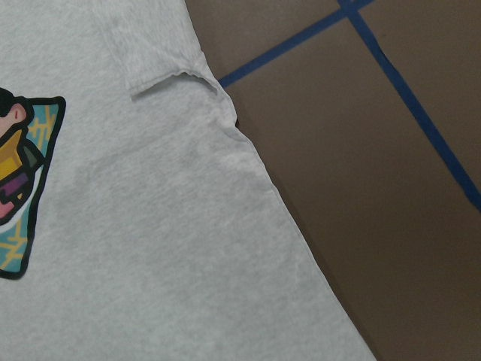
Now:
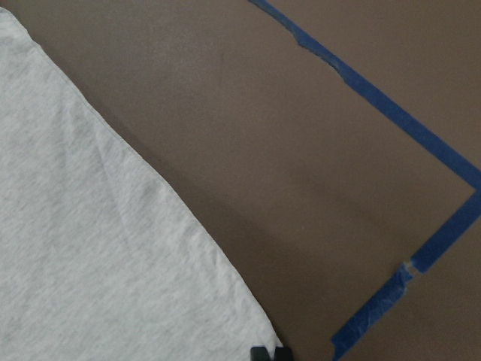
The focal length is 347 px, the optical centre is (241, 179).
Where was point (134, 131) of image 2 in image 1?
[352, 304]
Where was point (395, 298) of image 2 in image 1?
out of view
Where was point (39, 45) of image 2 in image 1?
[276, 186]
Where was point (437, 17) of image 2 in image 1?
out of view
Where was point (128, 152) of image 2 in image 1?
[345, 322]
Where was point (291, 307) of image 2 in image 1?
out of view
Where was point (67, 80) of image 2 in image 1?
[299, 233]
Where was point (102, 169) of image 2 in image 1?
[319, 328]
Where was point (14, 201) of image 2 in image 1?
[238, 325]
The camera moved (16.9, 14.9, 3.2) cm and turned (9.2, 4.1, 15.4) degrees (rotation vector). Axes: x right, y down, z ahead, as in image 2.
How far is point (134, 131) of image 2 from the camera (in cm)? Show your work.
Match in image 1: (352, 304)
Lens distortion: small
With the camera's turn undone = (352, 304) rotated by (-9.2, -4.1, -15.4) degrees = (370, 333)
Disparity in x = 370 − 134 = 236 px
Pixels from centre = 370 − 241 = 129 px
Depth = (focal length × move right − pixels from centre × move ahead) / disparity = (347 × 16.9 − 129 × 3.2) / 236 = (5864.3 − 412.8) / 236 = 5451.5 / 236 = 23.1 cm
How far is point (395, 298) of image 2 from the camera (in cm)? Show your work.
Match in image 1: out of view, so can't triangulate
Depth by eye ≈ 18.2 cm
